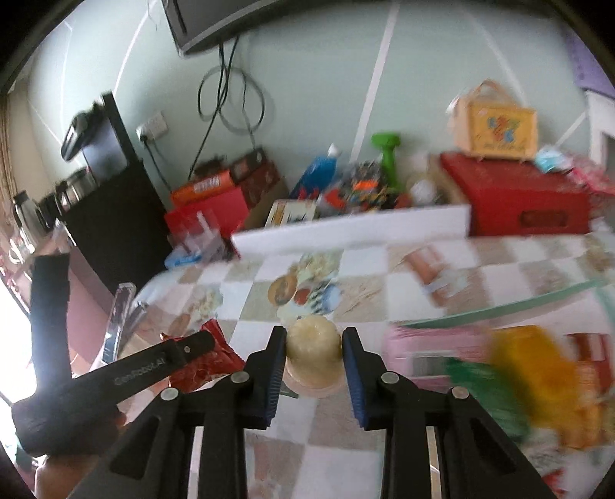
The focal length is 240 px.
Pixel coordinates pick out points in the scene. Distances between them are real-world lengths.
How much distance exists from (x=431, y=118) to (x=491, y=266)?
432mm

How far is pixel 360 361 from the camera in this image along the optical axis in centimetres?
8.9

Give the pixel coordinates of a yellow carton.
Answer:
[496, 127]

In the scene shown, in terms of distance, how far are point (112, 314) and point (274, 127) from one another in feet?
1.976

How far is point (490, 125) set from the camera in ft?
1.077

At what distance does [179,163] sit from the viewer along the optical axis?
677 mm

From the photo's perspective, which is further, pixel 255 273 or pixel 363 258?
pixel 255 273

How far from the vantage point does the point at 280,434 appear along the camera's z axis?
0.570 feet

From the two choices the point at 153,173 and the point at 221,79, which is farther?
the point at 153,173

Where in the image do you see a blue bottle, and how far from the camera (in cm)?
(319, 169), 53.6 cm

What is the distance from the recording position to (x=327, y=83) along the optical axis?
44.9 cm

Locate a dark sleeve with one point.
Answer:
(50, 307)

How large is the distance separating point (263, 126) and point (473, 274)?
614mm

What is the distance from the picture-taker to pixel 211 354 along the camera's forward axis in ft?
0.575

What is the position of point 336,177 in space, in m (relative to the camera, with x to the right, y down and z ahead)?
(0.064, -0.238, 0.566)

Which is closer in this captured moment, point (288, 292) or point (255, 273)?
point (288, 292)

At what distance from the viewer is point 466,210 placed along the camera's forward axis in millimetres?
286

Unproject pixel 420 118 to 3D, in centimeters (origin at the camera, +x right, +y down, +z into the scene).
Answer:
(26.9, -37.6, 45.1)

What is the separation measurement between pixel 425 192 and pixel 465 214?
0.095 meters

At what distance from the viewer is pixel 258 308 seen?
30.1 cm

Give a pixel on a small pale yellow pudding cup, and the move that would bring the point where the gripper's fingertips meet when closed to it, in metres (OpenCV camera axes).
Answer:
[313, 355], offset (0.000, 0.006, -0.016)
